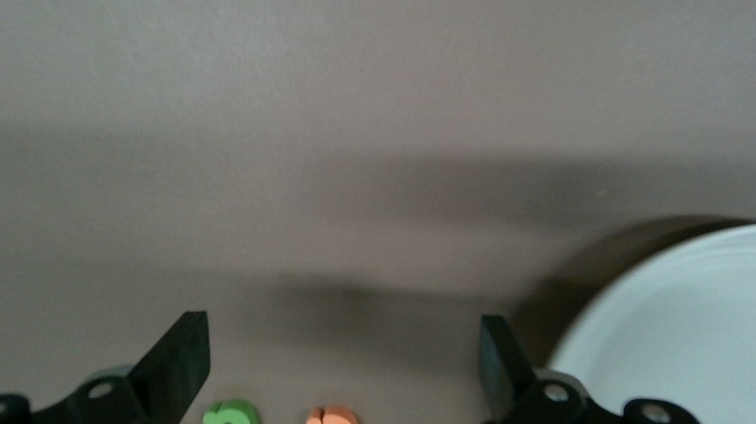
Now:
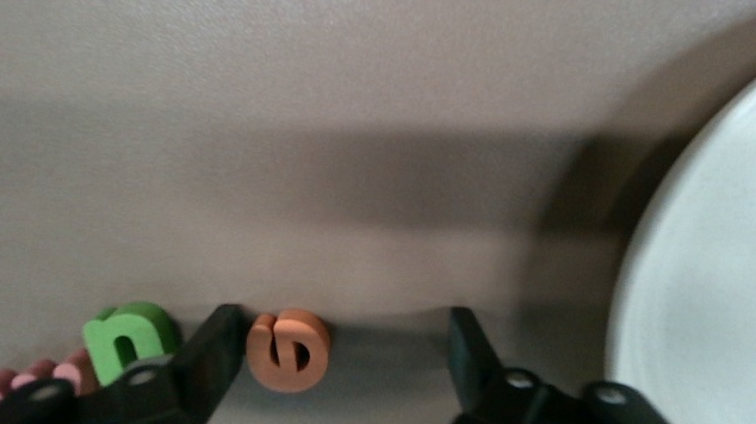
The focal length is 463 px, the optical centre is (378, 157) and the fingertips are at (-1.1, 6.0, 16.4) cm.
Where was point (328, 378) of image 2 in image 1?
out of view
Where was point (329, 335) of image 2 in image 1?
[358, 423]
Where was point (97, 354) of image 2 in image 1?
out of view
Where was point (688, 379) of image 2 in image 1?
out of view
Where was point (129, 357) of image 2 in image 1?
out of view
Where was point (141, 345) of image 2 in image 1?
out of view
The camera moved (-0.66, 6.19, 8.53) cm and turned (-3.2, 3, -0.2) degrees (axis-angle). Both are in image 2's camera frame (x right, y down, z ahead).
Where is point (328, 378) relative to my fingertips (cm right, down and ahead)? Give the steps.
In image 1: out of view, so can't triangulate
Depth by eye ~ 15.3 cm
Right of the camera = (x - centre x) * depth / focal length = (328 - 378) * 15.3 / 463 = -1.7 cm
Down from the camera = (y - centre y) * depth / focal length = (378 - 157) * 15.3 / 463 = 7.3 cm
Offset = (right, down, depth) - fingertips = (-1.7, 7.3, 15.3) - (-1.1, 6.0, 16.4) = (-0.6, 1.3, -1.1) cm
Between the fingers? maybe
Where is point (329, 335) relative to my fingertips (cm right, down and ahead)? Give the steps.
In image 1: (358, 423)
Lens distortion: small
Corrected for the turn = (358, 423) rotated by (3.2, -3, 0.2) degrees = (334, 390)
Shift in y = 390 - 335 = 55 px
Pixels from centre = 390 - 157 = 233 px
Depth = (focal length * move down - pixels from centre * move ahead) / shift = (463 * 6.19 - 233 * 8.53) / 55 = (2865.97 - 1987.49) / 55 = 878.48 / 55 = 16.0 cm
Right of the camera = (x - centre x) * depth / focal length = (329 - 378) * 16.0 / 463 = -1.7 cm
Down from the camera = (y - centre y) * depth / focal length = (335 - 157) * 16.0 / 463 = 6.2 cm
Offset = (right, down, depth) - fingertips = (-1.7, 6.2, 16.0) - (-1.1, 6.0, 16.4) = (-0.6, 0.2, -0.4) cm
Between the fingers? yes
